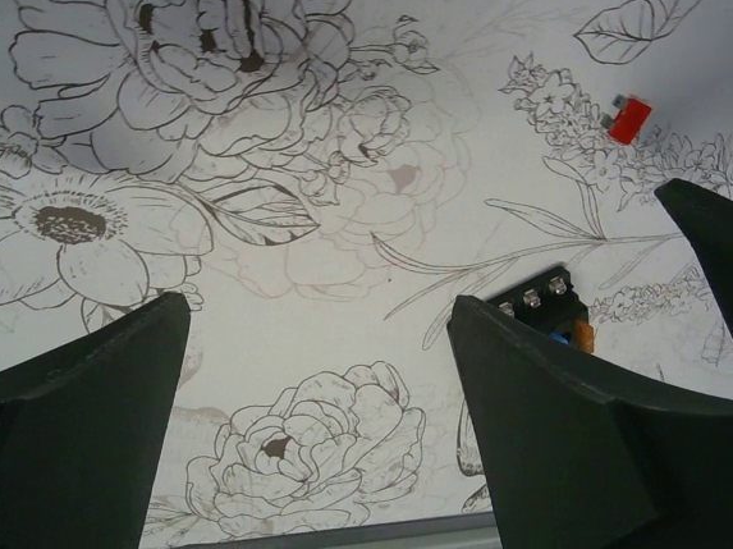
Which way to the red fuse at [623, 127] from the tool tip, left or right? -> Right
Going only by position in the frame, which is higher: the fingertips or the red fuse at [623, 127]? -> The red fuse at [623, 127]
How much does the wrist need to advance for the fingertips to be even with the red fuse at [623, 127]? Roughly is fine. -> About 11 cm
